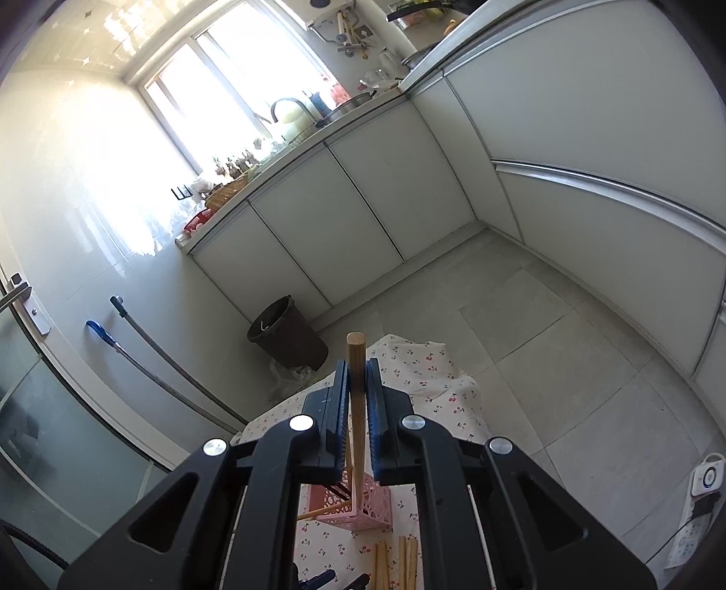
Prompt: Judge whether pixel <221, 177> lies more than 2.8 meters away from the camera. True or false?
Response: False

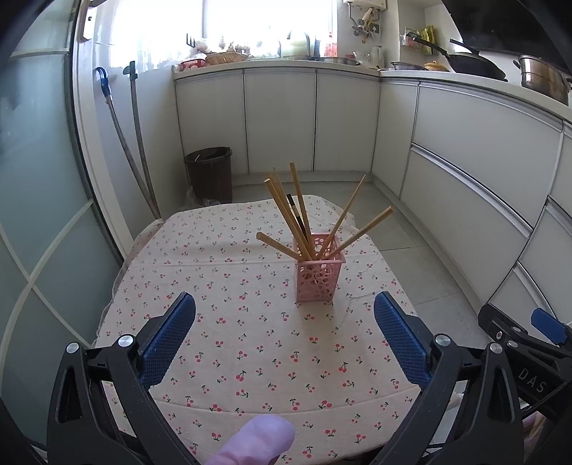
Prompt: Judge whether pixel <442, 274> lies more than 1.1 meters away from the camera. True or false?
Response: False

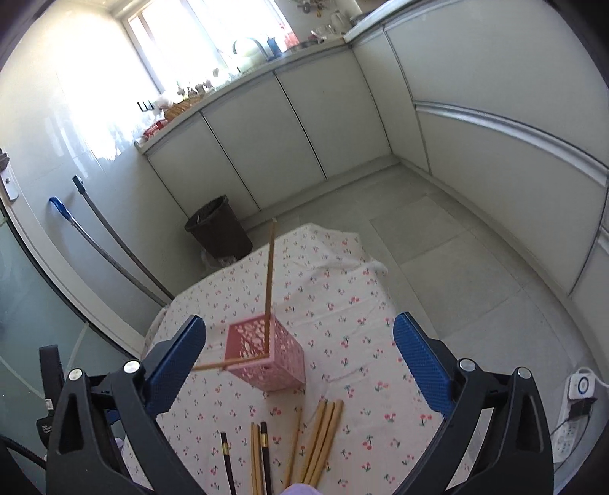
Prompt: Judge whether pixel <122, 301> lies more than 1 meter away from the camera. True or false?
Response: False

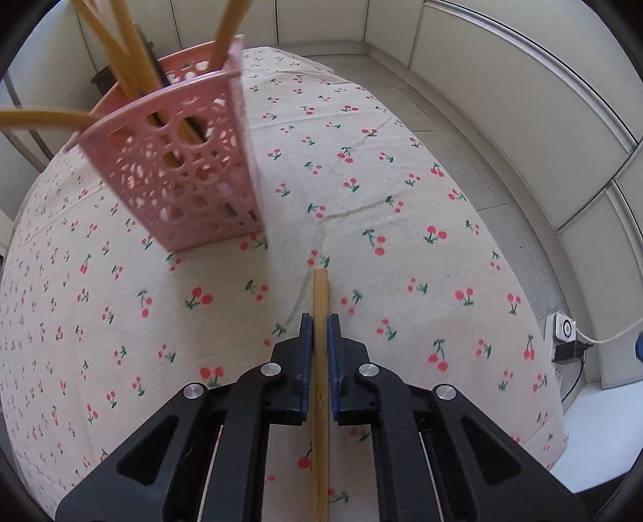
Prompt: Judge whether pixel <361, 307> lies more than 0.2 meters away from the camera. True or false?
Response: False

